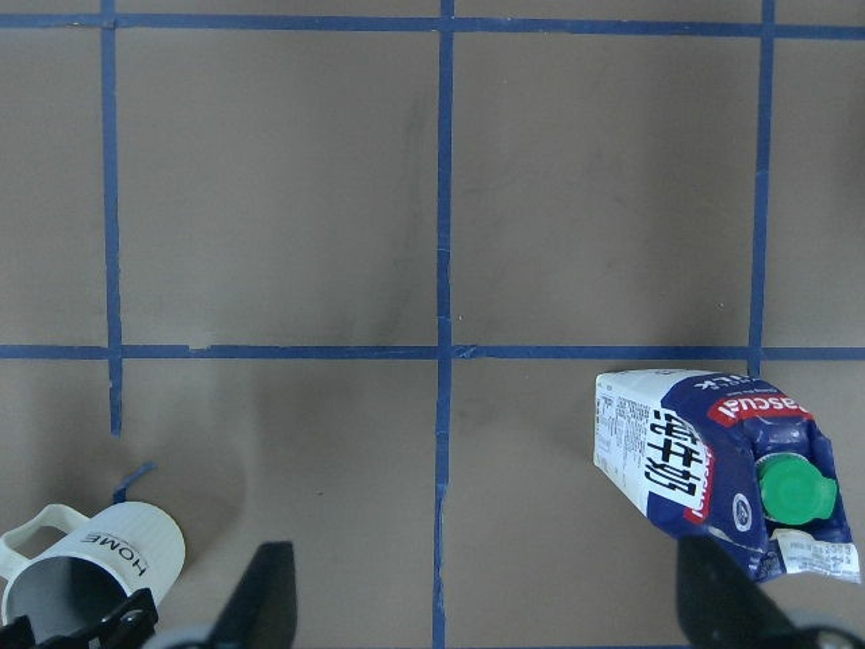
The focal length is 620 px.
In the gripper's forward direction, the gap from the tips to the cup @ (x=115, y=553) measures 0.24 m.
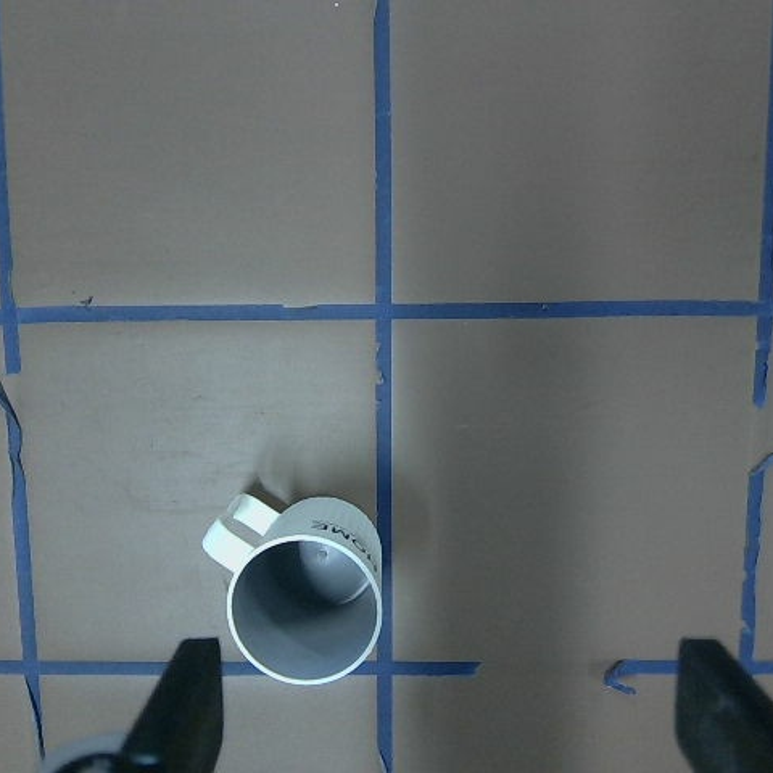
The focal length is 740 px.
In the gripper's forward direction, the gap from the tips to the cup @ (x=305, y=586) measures 0.32 m.
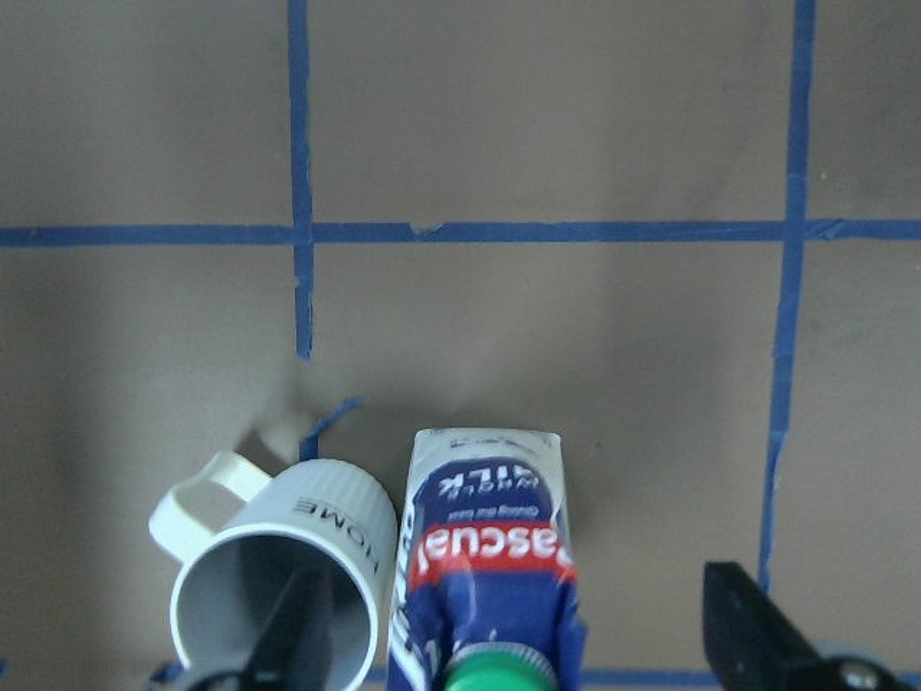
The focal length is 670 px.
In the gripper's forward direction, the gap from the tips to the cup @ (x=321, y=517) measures 0.12 m.
